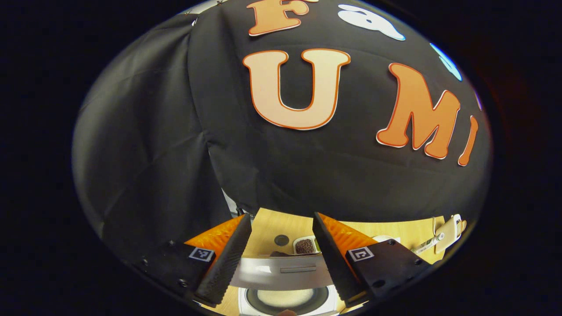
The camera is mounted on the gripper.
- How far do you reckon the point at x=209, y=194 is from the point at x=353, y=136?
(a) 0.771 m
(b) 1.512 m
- a
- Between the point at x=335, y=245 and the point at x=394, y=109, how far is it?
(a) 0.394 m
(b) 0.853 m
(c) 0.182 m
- a
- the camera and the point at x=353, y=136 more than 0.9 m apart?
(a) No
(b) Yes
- a
